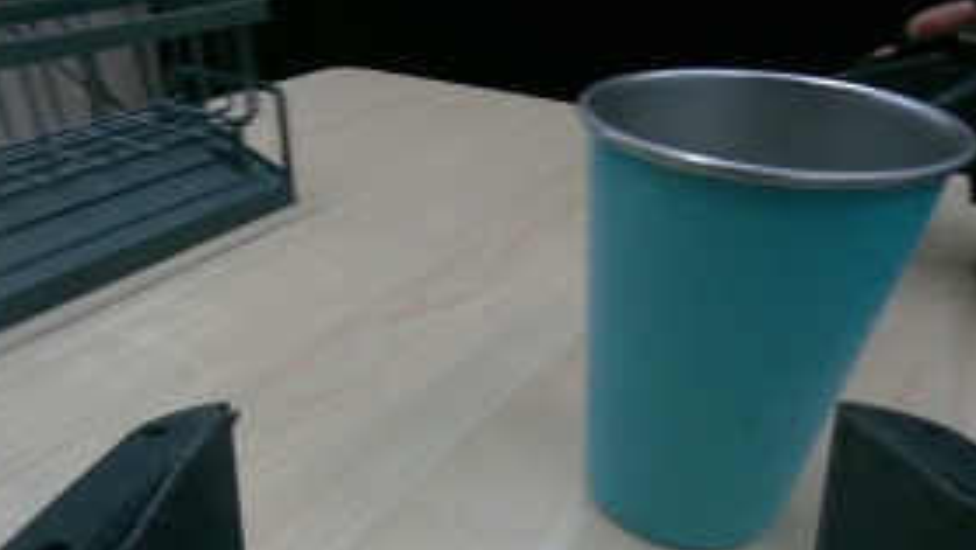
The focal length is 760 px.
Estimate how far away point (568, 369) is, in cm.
29.1
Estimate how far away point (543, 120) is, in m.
0.575
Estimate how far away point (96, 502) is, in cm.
7.3
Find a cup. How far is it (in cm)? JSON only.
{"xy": [732, 303], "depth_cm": 16.3}
